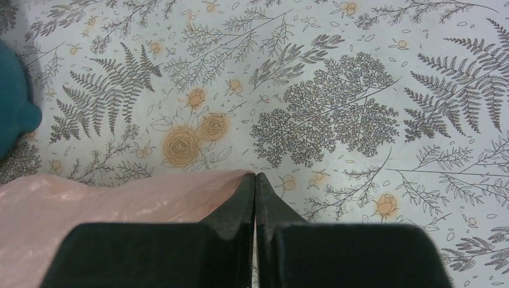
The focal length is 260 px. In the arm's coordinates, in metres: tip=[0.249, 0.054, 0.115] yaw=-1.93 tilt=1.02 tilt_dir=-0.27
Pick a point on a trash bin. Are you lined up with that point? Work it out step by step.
Trash bin: at (12, 108)
Going straight down, the gripper lands at: (274, 180)
Gap right in the picture ≈ -0.276 m
Gap up in the picture ≈ 0.077 m
Picture right, in the arm's axes = (cos(yaw), sin(yaw)) = (cos(-1.93), sin(-1.93)) = (-0.352, -0.936)
Picture up, in the arm's axes = (-sin(yaw), cos(yaw)) = (0.936, -0.352)
Move = gap right · picture right + gap up · picture up = -0.276 · (-0.352, -0.936) + 0.077 · (0.936, -0.352) = (0.169, 0.231) m
New position = tip + move = (0.249, 0.054) + (0.169, 0.231) = (0.418, 0.285) m
Length of the move = √(0.169² + 0.231²) = 0.286 m
Lined up (within 0.02 m)? 0.286 ≥ 0.02, so no
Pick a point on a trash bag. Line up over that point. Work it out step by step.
Trash bag: at (114, 201)
Going straight down, the gripper lands at: (274, 180)
Gap right in the picture ≈ -0.168 m
Gap up in the picture ≈ -0.020 m
Picture right, in the arm's axes = (cos(yaw), sin(yaw)) = (cos(-1.93), sin(-1.93)) = (-0.352, -0.936)
Picture up, in the arm's axes = (-sin(yaw), cos(yaw)) = (0.936, -0.352)
Move = gap right · picture right + gap up · picture up = -0.168 · (-0.352, -0.936) + (-0.020) · (0.936, -0.352) = (0.040, 0.164) m
New position = tip + move = (0.249, 0.054) + (0.040, 0.164) = (0.289, 0.218) m
Length of the move = √(0.040² + 0.164²) = 0.169 m
Lined up before moving (within 0.02 m)? 0.169 ≥ 0.02, so no
